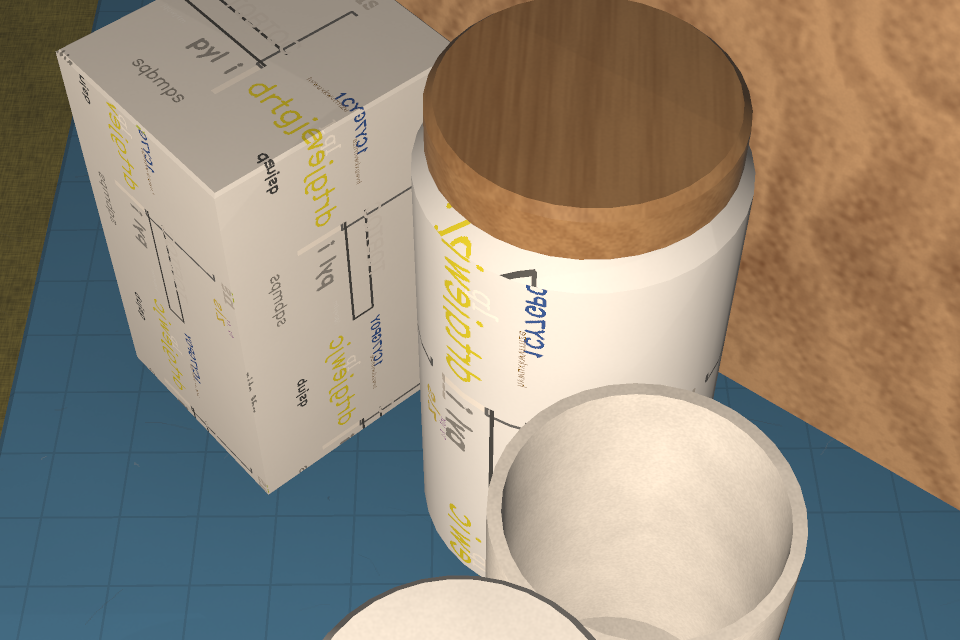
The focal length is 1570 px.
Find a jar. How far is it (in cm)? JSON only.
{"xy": [568, 226], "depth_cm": 31.0}
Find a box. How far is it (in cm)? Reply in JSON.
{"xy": [262, 209], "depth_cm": 36.5}
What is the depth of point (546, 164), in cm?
31.6
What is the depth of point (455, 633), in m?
0.286
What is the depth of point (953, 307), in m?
0.394
